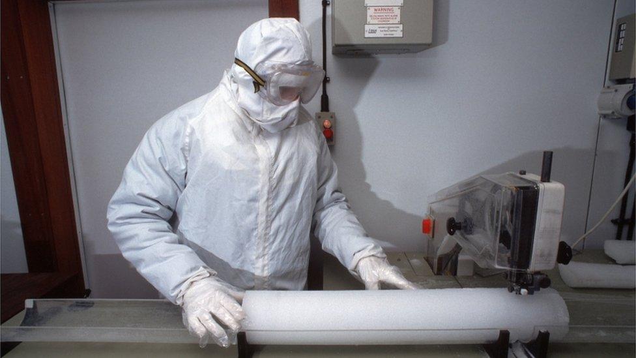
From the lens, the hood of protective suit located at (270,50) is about 115.2 centimeters away.
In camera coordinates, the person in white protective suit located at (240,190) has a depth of 124.1 centimeters.
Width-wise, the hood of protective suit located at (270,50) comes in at 21.5 centimeters.
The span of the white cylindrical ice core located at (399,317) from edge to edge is 11.7 centimeters.
